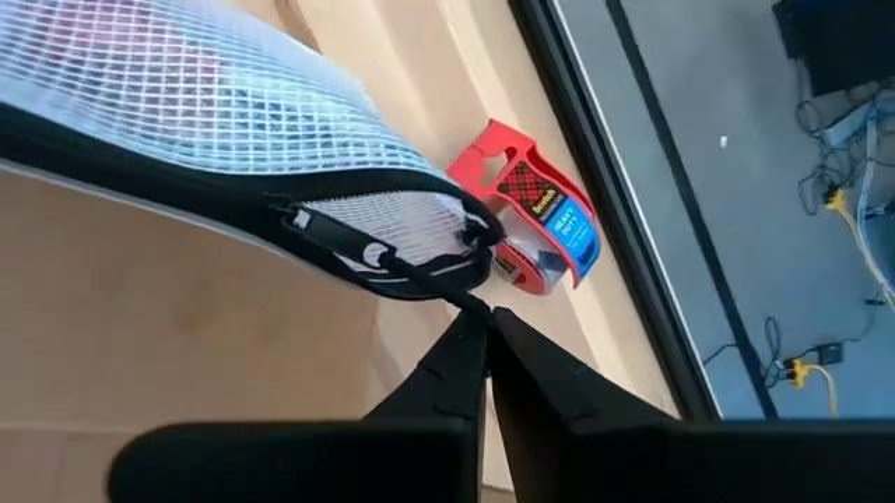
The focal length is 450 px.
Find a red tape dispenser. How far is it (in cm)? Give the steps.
Position in the image: (539, 225)
Edge pixels: (462, 151), (586, 274)
Apparent span = sqrt((586 - 462)^2 + (274 - 151)^2) = 175 px
Real span ≈ 10.1 cm
Distance = focal length * real span / apparent span = 450 * 10.1 / 175 = 26.0 cm
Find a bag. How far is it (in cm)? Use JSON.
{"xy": [211, 98], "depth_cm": 8.6}
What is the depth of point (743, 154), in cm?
165.8
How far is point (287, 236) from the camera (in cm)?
8.8
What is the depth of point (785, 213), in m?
1.748
